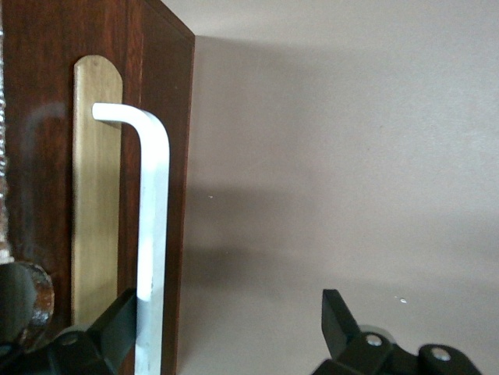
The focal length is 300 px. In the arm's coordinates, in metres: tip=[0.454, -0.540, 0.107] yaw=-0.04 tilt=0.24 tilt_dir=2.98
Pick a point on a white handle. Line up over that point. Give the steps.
White handle: at (154, 144)
Spot straight below the gripper: (270, 250)
Error right in the picture ≈ -0.022 m
Error up in the picture ≈ 0.084 m
Picture right, in the arm's axes = (cos(yaw), sin(yaw)) = (cos(-0.04), sin(-0.04)) = (0.999, -0.040)
Picture up, in the arm's axes = (-sin(yaw), cos(yaw)) = (0.040, 0.999)
Move = error right * picture right + error up * picture up = -0.022 * (0.999, -0.040) + 0.084 * (0.040, 0.999) = (-0.019, 0.085) m
New position = tip + move = (0.454, -0.540) + (-0.019, 0.085) = (0.435, -0.455) m
Length of the move = sqrt((-0.019)^2 + 0.085^2) = 0.087 m
Already lined up (within 0.02 m)? 0.087 >= 0.02, so no
